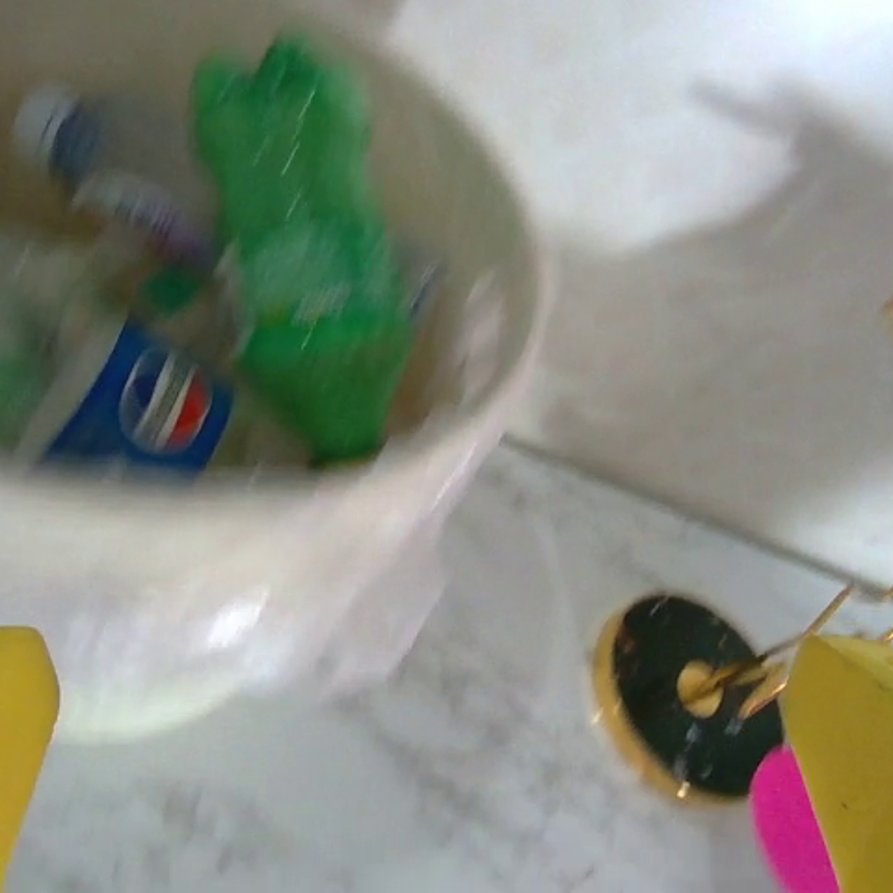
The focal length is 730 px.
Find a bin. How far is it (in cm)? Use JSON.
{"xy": [173, 599], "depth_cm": 19.3}
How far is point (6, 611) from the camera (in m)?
0.190
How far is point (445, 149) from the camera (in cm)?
30.7
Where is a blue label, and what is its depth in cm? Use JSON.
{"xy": [151, 410], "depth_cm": 21.9}
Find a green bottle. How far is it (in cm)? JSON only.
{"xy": [279, 125], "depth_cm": 24.2}
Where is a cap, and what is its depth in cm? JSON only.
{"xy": [45, 110], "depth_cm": 31.2}
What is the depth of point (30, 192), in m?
0.338
